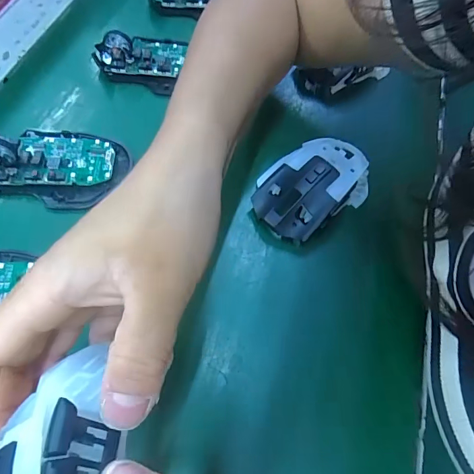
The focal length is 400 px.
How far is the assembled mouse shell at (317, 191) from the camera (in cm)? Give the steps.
Endpoints: (259, 224), (362, 153)
True size ≈ 9.9 cm
Size in the image = √((362 - 259)² + (224 - 153)²) = 125 px
Distance = focal length × true size / size in the image = 400 × 9.9 / 125 = 31.7 cm
